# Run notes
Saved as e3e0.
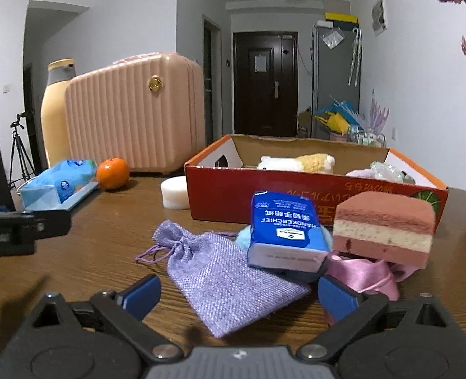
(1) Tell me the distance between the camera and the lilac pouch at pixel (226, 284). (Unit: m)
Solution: ~0.15 m
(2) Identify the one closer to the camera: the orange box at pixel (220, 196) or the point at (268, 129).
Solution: the orange box at pixel (220, 196)
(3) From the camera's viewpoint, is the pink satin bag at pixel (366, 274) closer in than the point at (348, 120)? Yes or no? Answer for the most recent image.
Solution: yes
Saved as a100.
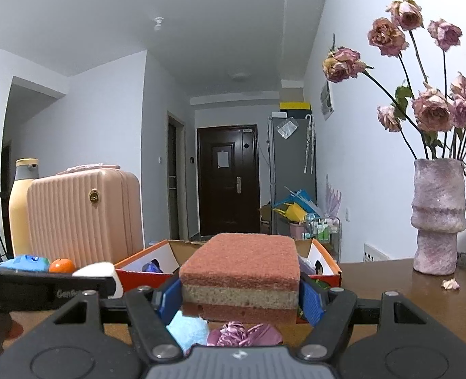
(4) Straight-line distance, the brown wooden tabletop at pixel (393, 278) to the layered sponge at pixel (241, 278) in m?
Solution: ~0.45 m
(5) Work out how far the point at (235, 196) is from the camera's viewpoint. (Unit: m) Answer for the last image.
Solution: ~4.86 m
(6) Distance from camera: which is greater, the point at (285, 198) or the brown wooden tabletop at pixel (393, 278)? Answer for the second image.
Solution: the point at (285, 198)
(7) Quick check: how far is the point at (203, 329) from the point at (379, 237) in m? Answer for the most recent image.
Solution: ~1.23 m
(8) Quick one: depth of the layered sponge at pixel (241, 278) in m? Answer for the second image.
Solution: ~0.11 m
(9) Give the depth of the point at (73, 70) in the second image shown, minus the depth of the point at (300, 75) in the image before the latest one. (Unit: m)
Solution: -1.43 m
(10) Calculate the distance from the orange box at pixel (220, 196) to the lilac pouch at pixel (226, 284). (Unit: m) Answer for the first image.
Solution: ~0.15 m
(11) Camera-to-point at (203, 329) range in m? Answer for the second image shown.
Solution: ~0.24 m
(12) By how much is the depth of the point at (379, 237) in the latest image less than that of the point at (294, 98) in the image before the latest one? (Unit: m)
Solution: 3.21 m
